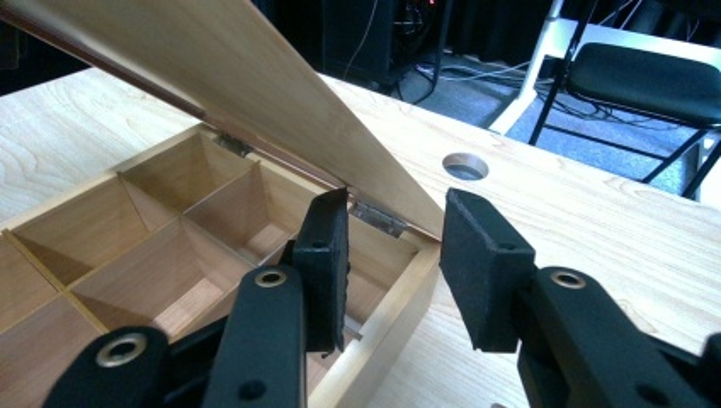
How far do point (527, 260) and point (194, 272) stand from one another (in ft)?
0.82

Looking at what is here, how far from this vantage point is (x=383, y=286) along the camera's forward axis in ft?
0.89

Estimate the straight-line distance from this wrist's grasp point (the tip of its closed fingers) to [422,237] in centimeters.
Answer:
11.9

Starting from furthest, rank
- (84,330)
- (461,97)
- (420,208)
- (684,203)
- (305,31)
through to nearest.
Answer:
(461,97), (305,31), (684,203), (84,330), (420,208)

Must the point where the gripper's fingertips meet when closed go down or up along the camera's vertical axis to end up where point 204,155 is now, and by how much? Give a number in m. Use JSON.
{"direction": "up", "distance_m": 0.048}

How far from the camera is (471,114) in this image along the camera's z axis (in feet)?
5.65

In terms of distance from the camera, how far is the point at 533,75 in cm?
166.3

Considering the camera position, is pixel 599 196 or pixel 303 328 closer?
pixel 303 328

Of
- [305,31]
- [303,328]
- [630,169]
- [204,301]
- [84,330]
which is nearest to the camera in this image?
[303,328]

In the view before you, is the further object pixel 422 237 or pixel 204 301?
pixel 204 301

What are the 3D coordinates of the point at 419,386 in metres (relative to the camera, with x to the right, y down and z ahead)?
(0.037, 0.116, 0.232)

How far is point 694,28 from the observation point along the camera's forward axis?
5.055 ft

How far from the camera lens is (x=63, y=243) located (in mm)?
248

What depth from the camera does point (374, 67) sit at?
158.0cm

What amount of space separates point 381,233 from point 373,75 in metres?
1.49

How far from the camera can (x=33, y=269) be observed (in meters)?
0.24

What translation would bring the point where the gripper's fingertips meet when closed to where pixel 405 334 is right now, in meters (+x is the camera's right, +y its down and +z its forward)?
(0.020, 0.076, 0.121)

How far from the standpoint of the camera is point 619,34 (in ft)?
4.64

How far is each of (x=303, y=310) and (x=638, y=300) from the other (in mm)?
321

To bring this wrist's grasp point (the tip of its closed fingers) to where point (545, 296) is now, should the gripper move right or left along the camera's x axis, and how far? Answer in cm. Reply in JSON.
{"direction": "right", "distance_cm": 2.3}

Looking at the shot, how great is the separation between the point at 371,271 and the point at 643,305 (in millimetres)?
211

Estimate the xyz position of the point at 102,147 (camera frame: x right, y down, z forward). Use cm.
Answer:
(-28.6, -6.3, 40.8)

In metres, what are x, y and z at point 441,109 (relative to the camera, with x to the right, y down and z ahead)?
(0.386, -0.446, 1.752)

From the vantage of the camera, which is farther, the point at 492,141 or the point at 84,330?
the point at 492,141

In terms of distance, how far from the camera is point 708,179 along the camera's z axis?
4.454ft

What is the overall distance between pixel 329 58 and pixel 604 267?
4.701ft

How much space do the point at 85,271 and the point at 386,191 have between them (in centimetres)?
26.2
